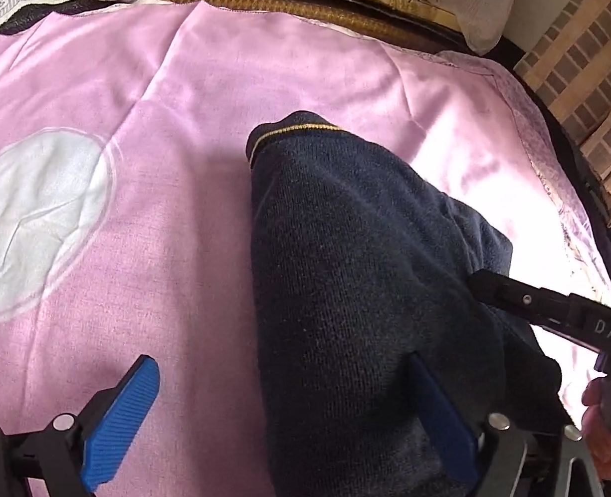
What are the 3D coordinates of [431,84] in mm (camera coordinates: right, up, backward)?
(172, 223, -346)

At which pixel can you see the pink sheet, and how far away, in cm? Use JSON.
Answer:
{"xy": [183, 97], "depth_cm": 23.0}

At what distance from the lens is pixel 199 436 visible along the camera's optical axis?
0.347 ft

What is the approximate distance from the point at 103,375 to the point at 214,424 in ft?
0.18

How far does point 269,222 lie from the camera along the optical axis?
0.440 ft

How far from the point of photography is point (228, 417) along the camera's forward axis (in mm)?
114

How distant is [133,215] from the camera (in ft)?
0.50

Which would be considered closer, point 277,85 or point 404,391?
point 404,391

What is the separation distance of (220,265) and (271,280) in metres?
0.04

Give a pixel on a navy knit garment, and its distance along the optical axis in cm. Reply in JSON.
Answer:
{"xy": [363, 306], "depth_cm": 11.0}

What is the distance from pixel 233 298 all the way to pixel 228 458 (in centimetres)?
7.7

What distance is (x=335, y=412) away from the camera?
0.09 metres

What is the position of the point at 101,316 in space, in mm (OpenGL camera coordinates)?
(-96, -30, -118)

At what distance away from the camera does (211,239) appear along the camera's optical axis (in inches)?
6.31

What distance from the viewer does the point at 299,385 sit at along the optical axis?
98 millimetres

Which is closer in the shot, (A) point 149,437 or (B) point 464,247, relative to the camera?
(A) point 149,437

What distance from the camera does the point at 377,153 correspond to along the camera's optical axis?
16.8 centimetres

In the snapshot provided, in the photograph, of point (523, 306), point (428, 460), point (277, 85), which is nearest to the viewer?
point (428, 460)

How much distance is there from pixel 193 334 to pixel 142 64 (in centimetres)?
26.8
